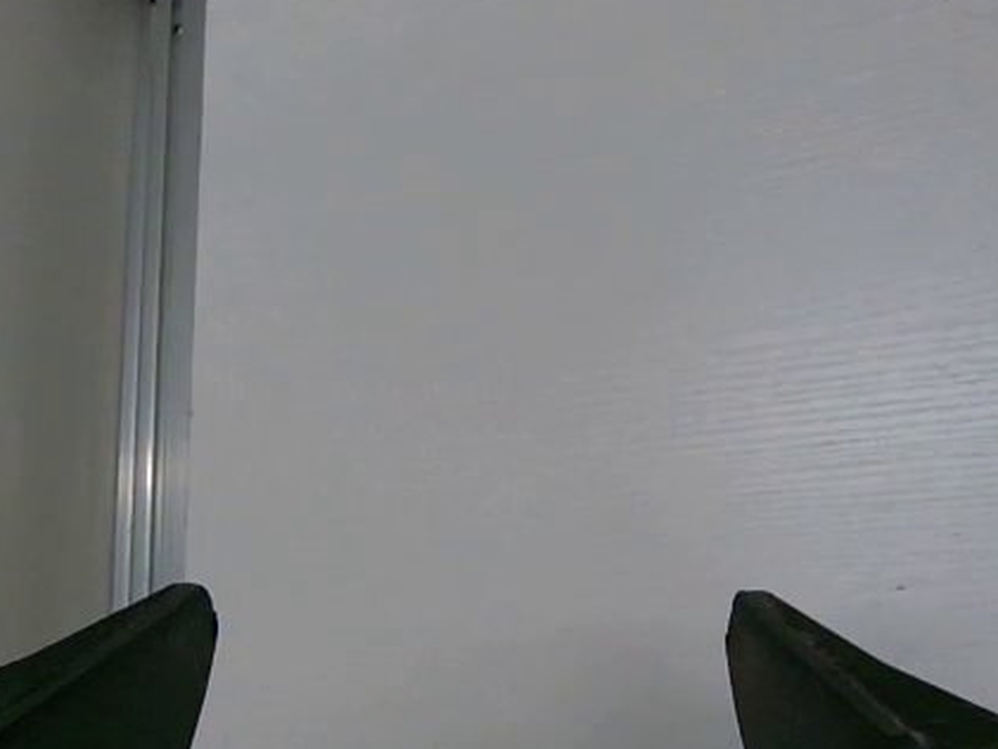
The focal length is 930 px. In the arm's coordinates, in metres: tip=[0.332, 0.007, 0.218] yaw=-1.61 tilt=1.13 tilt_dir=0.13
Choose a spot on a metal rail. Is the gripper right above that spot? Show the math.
Metal rail: at (150, 285)
Going straight down, the gripper lands at: (674, 666)
Error right in the picture ≈ -0.273 m
Error up in the picture ≈ 0.201 m
Picture right, in the arm's axes = (cos(yaw), sin(yaw)) = (cos(-1.61), sin(-1.61)) = (-0.039, -0.999)
Picture up, in the arm's axes = (-sin(yaw), cos(yaw)) = (0.999, -0.039)
Move = error right · picture right + error up · picture up = -0.273 · (-0.039, -0.999) + 0.201 · (0.999, -0.039) = (0.211, 0.265) m
Goal = tip + move = (0.332, 0.007) + (0.211, 0.265) = (0.543, 0.272) m
Distance to move = √(0.211² + 0.265²) = 0.339 m
Lined up (within 0.02 m)? 0.339 ≥ 0.02, so no
